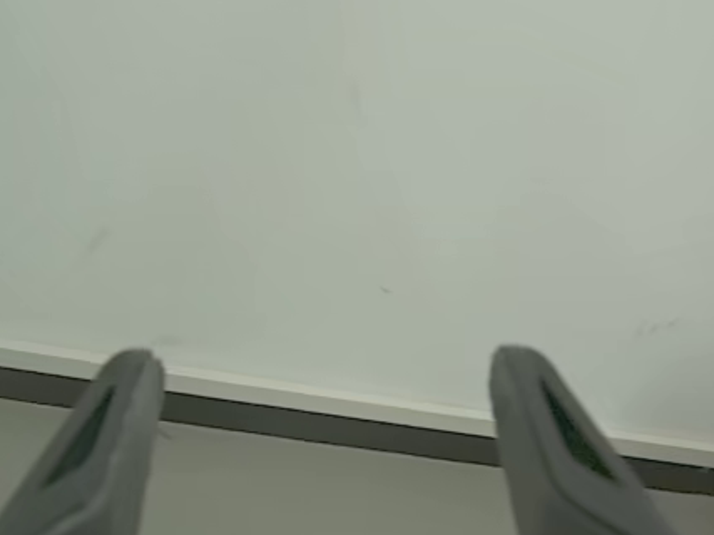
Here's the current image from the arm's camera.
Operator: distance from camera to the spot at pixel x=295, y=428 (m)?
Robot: 0.846 m
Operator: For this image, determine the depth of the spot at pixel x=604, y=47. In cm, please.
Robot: 69.6 cm
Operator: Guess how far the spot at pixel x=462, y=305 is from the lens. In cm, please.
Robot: 80.4 cm
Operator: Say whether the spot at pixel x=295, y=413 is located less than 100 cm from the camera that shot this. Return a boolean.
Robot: true
